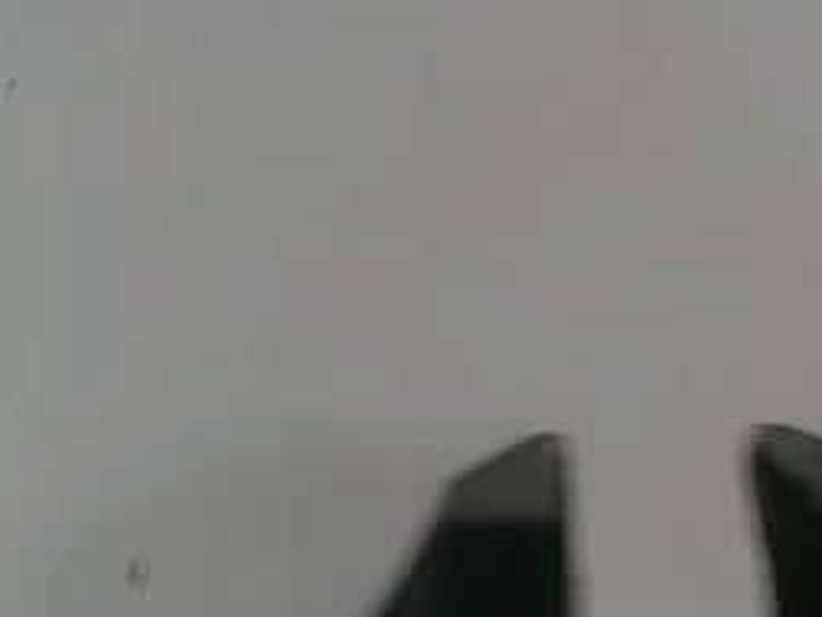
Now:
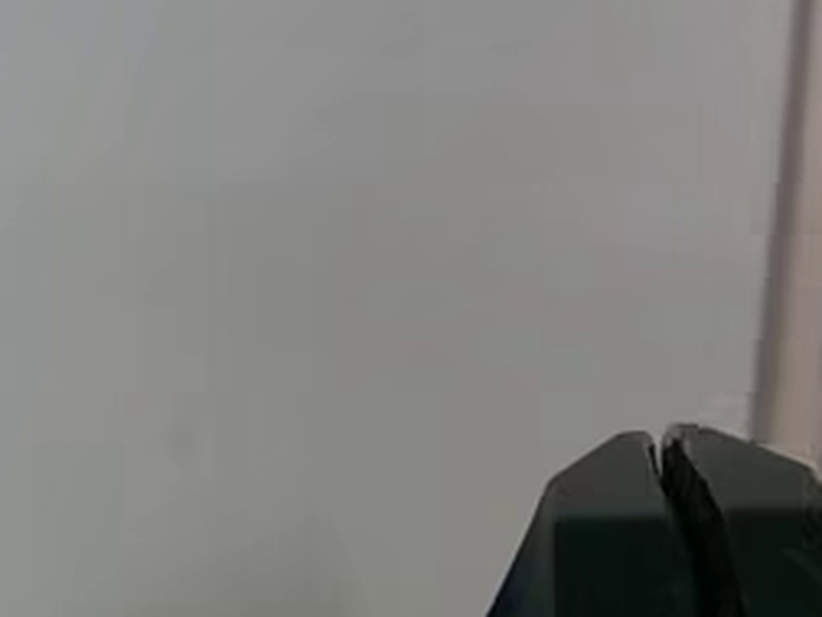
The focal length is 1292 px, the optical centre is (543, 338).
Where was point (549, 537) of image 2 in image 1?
on the gripper
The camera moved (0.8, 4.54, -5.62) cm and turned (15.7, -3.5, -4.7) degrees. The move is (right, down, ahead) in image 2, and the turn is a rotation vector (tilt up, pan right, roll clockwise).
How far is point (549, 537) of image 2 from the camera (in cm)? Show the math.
Match in image 1: it moves with the camera, so can't triangulate
Depth by eye: about 7.7 cm
